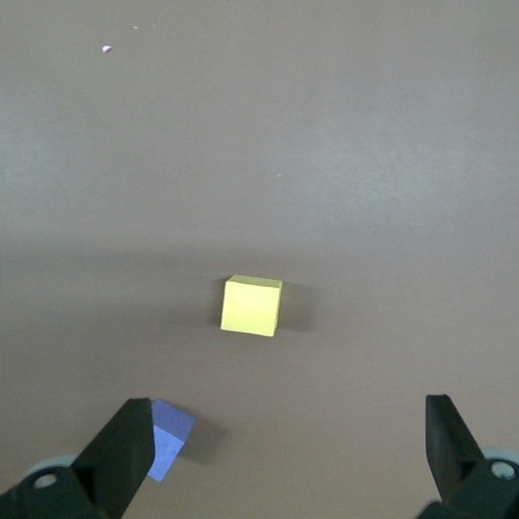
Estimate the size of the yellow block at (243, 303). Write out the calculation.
True span: about 6.4 cm
Edges: (224, 301), (277, 309)
Span in the image = sqrt((277 - 224)^2 + (309 - 301)^2) = 54 px
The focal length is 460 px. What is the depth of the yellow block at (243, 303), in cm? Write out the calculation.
Depth = focal length * true span / span in the image = 460 * 6.4 / 54 = 54.5 cm
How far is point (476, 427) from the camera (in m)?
0.629
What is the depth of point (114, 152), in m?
0.593
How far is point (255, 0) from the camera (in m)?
0.586
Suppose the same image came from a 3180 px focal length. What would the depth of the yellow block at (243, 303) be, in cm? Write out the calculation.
Depth = focal length * true span / span in the image = 3180 * 6.4 / 54 = 376.9 cm
